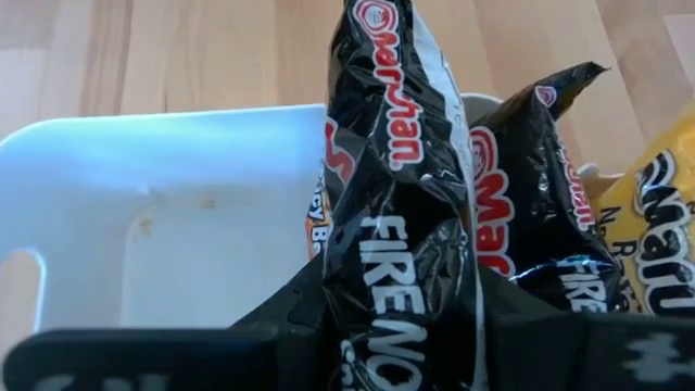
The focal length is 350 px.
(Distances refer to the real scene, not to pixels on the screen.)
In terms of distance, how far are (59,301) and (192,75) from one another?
5.63 inches

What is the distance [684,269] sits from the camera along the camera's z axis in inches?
3.80

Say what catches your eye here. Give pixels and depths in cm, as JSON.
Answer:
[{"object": "dark packet", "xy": [407, 217], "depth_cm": 6.5}]

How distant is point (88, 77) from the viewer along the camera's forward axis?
216mm

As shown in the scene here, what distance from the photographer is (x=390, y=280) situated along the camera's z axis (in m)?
0.062

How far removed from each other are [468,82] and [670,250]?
160mm

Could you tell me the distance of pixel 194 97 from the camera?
0.217m

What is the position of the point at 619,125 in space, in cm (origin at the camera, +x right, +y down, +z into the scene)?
(17.9, -4.6, 22.9)

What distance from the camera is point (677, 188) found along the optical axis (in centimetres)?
10.5

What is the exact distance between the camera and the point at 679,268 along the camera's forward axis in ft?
0.320

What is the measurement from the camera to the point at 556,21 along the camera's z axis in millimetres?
252

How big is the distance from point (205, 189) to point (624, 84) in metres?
0.282

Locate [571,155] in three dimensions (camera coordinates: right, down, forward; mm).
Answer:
(142, -25, 220)

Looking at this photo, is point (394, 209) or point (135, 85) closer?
point (394, 209)

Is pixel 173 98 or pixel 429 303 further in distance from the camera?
pixel 173 98

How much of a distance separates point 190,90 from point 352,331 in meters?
0.205

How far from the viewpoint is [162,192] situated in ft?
0.622

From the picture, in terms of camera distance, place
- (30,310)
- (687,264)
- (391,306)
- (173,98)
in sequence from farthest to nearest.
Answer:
(173,98) > (30,310) > (687,264) > (391,306)
